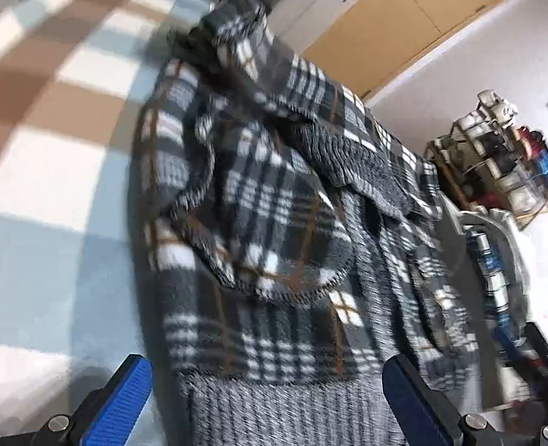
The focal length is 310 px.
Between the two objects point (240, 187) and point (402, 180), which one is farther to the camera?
point (402, 180)

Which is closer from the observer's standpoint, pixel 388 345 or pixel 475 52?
pixel 388 345

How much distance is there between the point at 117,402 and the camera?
7.2cm

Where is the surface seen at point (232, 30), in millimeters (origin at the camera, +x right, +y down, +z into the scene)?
(-33, -169, 227)

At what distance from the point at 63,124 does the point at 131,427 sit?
0.530 ft

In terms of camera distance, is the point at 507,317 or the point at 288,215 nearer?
the point at 288,215

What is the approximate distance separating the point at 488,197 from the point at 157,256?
1318 millimetres

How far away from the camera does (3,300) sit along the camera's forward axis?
0.086 metres

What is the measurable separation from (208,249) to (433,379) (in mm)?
242

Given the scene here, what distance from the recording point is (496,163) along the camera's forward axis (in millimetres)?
1020

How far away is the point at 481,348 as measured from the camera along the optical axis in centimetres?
34.3

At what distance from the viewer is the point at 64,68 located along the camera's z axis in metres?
0.159

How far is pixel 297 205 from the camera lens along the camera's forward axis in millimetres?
193

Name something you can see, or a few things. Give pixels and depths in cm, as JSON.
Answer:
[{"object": "checked bedspread", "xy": [31, 149], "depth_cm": 12.3}]

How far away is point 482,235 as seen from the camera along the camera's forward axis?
413mm

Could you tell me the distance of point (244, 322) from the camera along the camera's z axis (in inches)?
5.93

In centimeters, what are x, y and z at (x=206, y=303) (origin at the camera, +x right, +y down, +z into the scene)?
(-3.2, 3.8, 14.0)

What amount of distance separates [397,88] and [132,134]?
219.0 centimetres
